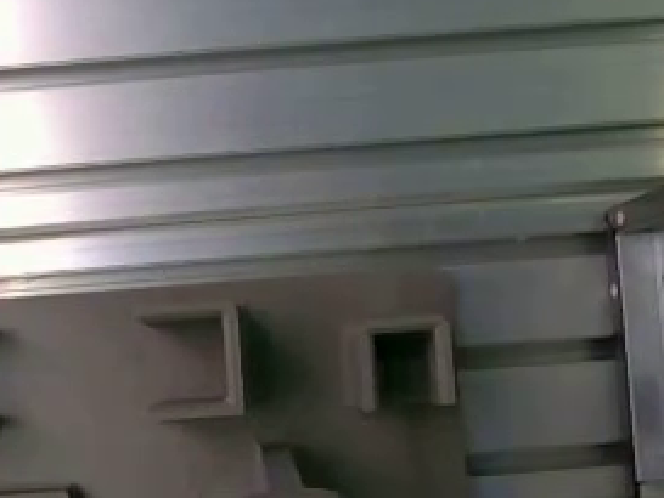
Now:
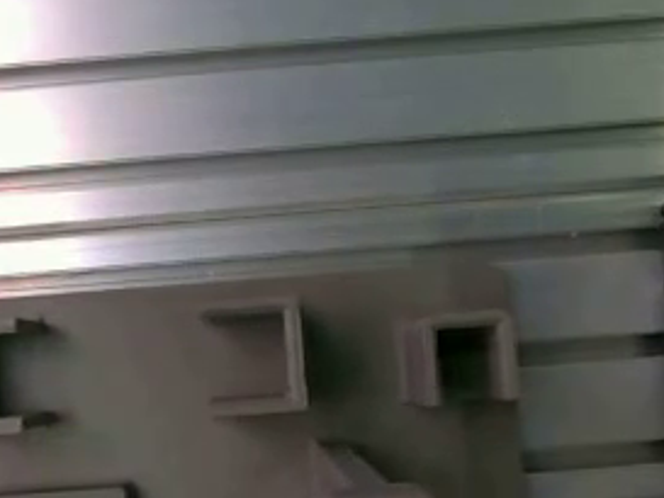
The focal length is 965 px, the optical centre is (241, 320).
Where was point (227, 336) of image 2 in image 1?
[174, 340]
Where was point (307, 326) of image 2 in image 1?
[251, 331]
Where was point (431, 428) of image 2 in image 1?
[376, 432]
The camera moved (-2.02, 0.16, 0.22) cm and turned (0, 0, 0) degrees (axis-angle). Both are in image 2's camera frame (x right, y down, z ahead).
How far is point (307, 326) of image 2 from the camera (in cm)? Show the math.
Same point in image 1: (251, 331)
Lens distortion: small
With the camera's turn undone = (251, 331) rotated by (0, 0, 0) degrees = (251, 331)
Shift in x = 251 - 307 = -56 px
Pixels from centre = 251 - 241 = 10 px
Depth = (focal length * move right - pixels from centre * move ahead) / shift = (965 * (-2.02) - 10 * 0.22) / (-56) = (-1949.3 - 2.2) / (-56) = -1951.5 / (-56) = 34.8 cm
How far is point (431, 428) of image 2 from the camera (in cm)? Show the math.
Same point in image 1: (376, 432)
Lens distortion: small
With the camera's turn undone = (376, 432) rotated by (0, 0, 0) degrees = (376, 432)
Shift in x = 376 - 431 = -55 px
Pixels from centre = 376 - 241 = 135 px
Depth = (focal length * move right - pixels from centre * move ahead) / shift = (965 * (-2.02) - 135 * 0.22) / (-55) = (-1949.3 - 29.7) / (-55) = -1979 / (-55) = 36.0 cm
